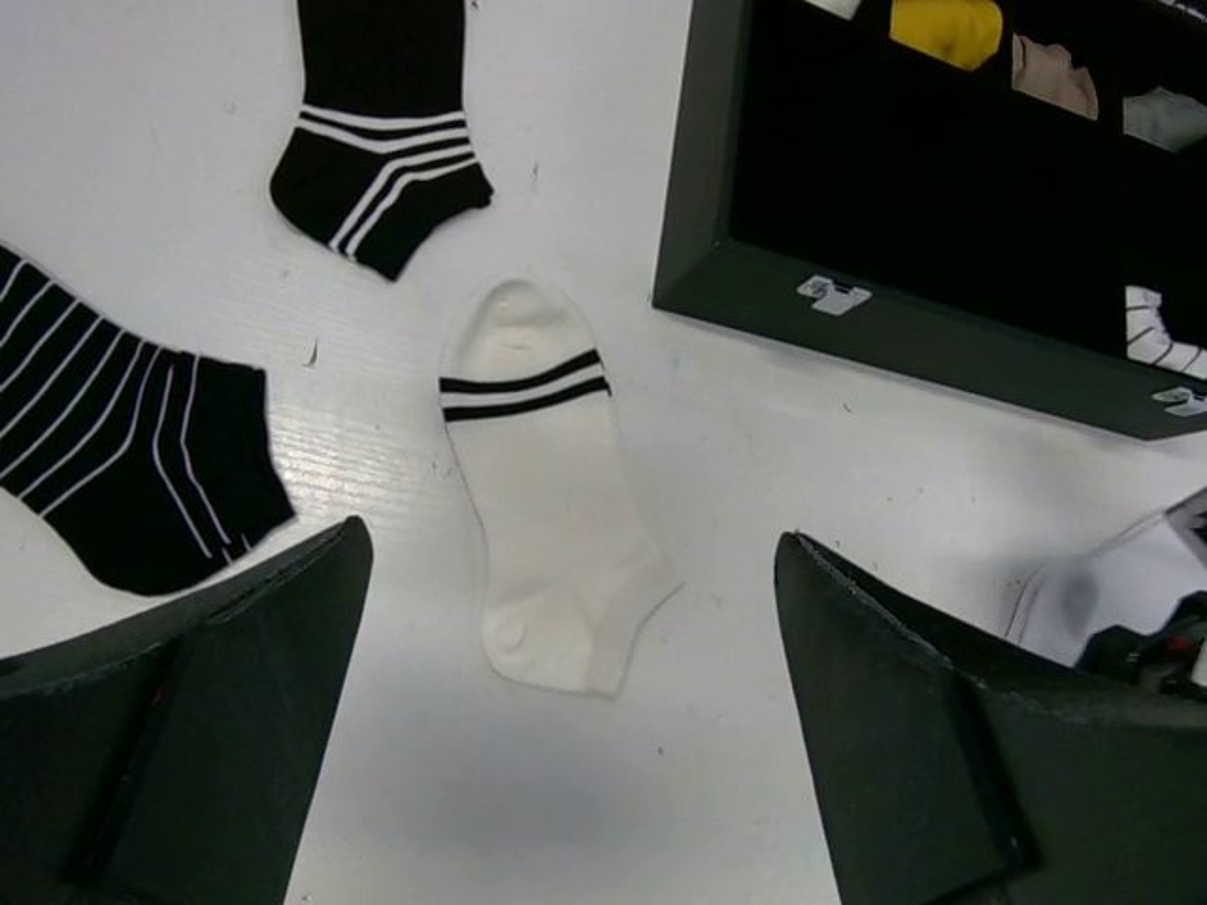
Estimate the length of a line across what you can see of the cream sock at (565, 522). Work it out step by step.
Real size ≈ 19.3 cm
Opposite edges: (522, 279), (596, 695)
Size in pixels = √((596 - 522)² + (695 - 279)²) = 423 px
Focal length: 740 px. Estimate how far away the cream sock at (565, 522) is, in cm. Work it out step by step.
Depth = focal length × real size / size in pixels = 740 × 19.3 / 423 = 33.8 cm
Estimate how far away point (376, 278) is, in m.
0.34
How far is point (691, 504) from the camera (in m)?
0.37
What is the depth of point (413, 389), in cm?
34.0
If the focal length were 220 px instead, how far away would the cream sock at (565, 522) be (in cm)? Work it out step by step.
Depth = focal length × real size / size in pixels = 220 × 19.3 / 423 = 10.0 cm
